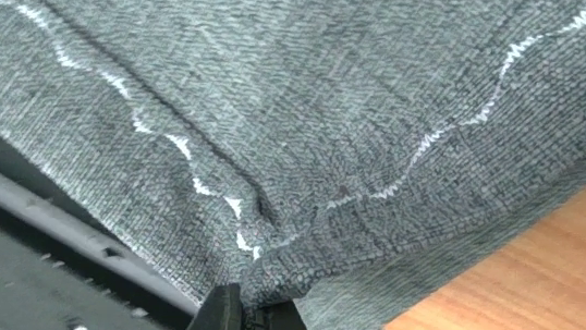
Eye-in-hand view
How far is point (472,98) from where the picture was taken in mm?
In this image, the depth of point (472,98) is roughly 137 mm.
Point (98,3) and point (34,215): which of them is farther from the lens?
Comparing point (34,215) and point (98,3), the more distant object is point (34,215).
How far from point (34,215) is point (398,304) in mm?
Straight-line distance, point (398,304) to point (34,215): 119 mm.
